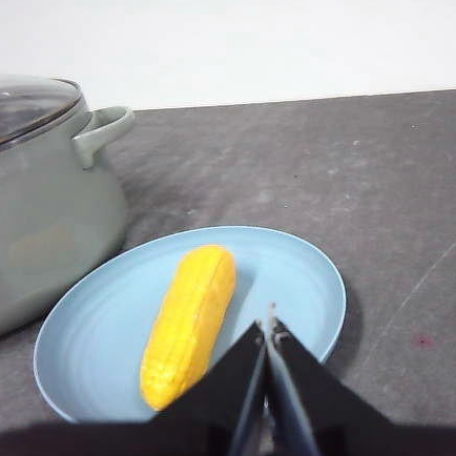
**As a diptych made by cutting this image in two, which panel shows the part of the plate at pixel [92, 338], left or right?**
Left

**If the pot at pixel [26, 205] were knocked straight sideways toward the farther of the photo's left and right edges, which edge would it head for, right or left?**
Right

